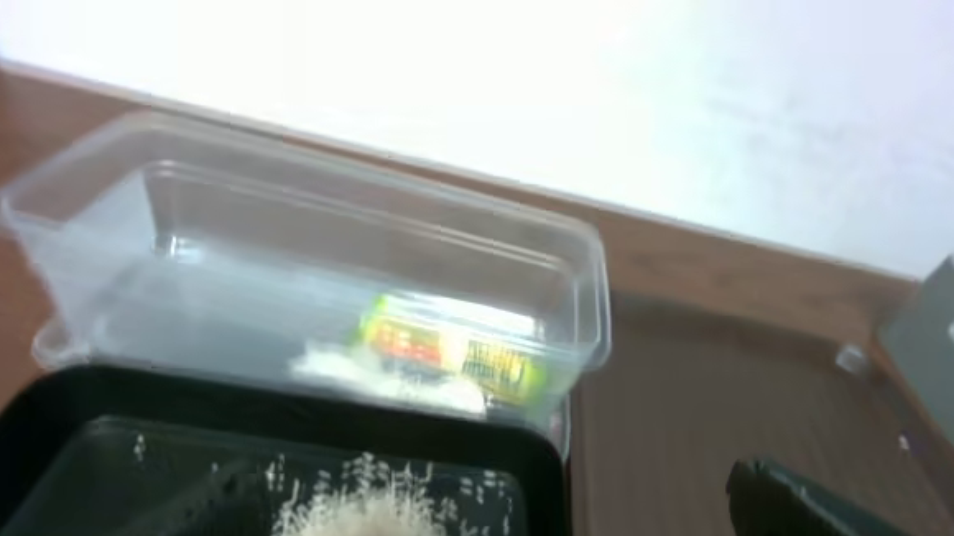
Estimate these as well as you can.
side offset from the gripper to the black tray located at <111, 434>: left: 21 cm
the black tray located at <111, 434> axial distance ahead of gripper: 15 cm
